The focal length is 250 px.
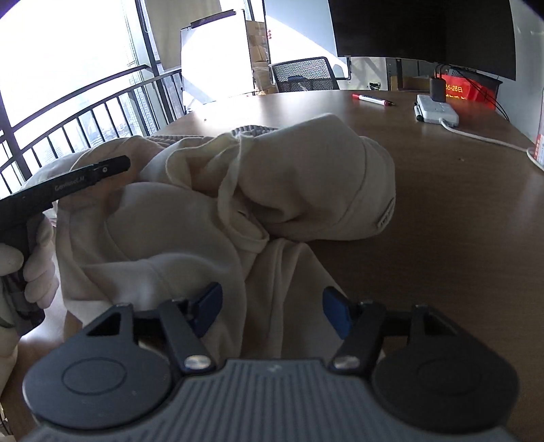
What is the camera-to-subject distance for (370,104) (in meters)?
0.556

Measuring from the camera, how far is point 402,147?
1.083 feet

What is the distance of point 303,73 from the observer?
4.986 feet

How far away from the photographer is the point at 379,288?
0.540ft

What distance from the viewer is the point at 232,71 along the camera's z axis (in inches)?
72.59

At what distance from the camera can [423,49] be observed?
3.729 ft

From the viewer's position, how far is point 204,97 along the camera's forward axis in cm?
200.0

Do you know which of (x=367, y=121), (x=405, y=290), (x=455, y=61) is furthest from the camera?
(x=455, y=61)

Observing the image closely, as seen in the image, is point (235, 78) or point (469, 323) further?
point (235, 78)

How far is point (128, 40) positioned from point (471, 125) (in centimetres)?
268.3

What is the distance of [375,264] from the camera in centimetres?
18.2

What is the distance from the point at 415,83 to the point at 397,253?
1.987 m

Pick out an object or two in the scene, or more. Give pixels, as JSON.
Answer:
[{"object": "hoodie", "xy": [272, 190]}, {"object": "window railing", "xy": [102, 116]}]

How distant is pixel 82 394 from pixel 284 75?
1854 millimetres

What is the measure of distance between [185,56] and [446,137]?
7.927 ft

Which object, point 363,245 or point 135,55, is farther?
point 135,55

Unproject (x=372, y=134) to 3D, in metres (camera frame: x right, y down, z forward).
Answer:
(0.173, -0.170, 0.385)

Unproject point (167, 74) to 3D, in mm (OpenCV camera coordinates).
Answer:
(-979, -1507, 1901)
